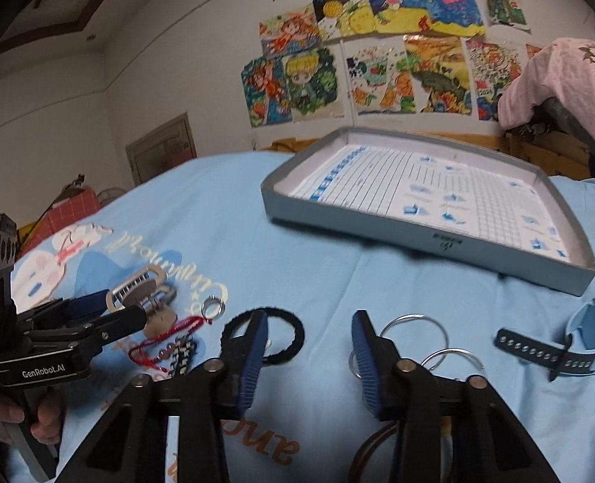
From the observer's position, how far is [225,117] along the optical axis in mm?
1271

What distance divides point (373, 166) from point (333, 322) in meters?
0.244

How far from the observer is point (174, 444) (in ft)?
0.296

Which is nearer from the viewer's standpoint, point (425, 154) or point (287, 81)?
point (425, 154)

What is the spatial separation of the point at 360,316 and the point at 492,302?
0.408ft

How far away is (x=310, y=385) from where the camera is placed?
4.85 inches

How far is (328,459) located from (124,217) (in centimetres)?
40.8

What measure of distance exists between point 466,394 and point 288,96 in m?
1.280

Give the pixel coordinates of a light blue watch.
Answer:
[582,341]

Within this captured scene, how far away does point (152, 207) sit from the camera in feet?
1.080

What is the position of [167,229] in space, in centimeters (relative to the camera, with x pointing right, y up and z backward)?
(-15.7, 1.6, -27.6)

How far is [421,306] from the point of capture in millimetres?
162

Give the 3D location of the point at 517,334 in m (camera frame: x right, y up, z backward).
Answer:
(0.138, -0.056, -0.104)

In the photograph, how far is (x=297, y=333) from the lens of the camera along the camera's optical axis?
159 millimetres

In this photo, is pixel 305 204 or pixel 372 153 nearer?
pixel 305 204

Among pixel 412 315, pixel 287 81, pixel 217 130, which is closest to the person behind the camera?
pixel 412 315

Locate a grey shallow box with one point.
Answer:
[427,239]

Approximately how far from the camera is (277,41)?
94.7 cm

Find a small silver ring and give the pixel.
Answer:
(214, 306)

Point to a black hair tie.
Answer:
(299, 333)

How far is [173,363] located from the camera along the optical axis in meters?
0.148

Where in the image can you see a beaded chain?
(180, 353)
